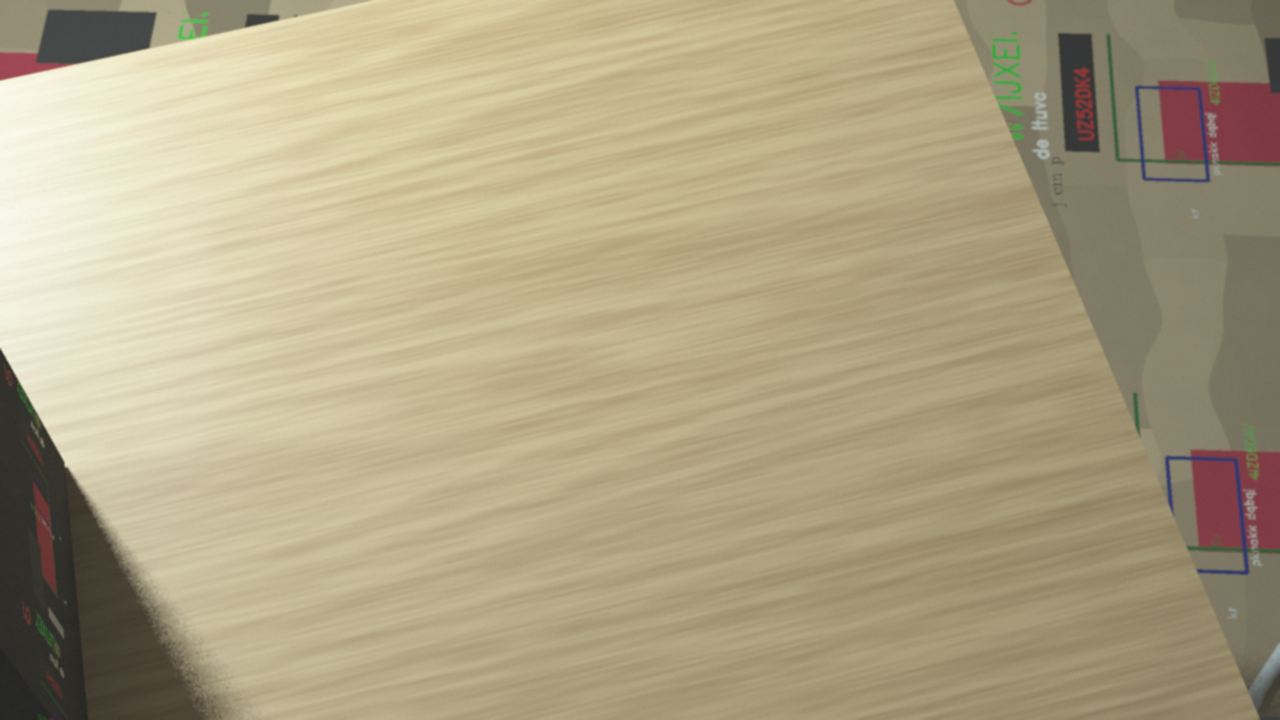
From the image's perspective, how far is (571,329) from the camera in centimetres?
51.5

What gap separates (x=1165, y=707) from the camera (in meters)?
0.464

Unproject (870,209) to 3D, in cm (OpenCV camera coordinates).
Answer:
(5.7, -3.7, 52.9)

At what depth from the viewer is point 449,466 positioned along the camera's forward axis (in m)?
0.497

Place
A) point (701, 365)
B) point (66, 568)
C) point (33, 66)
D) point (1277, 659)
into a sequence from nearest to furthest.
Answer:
point (66, 568) → point (701, 365) → point (1277, 659) → point (33, 66)

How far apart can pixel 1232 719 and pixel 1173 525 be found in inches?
1.83

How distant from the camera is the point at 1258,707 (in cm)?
95.6

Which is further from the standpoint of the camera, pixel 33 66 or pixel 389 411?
pixel 33 66

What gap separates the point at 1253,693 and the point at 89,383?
61.9 centimetres

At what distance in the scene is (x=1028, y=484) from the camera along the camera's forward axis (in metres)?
0.491

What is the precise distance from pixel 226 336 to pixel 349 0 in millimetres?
688

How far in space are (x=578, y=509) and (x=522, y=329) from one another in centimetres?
5.0

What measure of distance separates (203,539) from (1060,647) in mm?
193

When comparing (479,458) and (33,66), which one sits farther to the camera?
(33,66)

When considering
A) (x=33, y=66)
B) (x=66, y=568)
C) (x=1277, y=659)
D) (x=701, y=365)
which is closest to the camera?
(x=66, y=568)

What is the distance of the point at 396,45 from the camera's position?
21.98 inches

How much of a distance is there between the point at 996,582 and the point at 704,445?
0.241 feet

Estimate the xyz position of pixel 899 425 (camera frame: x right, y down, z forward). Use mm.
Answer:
(60, 15, 500)

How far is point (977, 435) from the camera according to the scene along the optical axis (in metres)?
0.498

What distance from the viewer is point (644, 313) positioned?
0.516 metres

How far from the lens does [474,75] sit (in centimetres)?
55.3

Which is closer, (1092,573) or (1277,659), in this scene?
(1092,573)

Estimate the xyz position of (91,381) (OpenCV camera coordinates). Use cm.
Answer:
(-13.0, 0.5, 51.1)
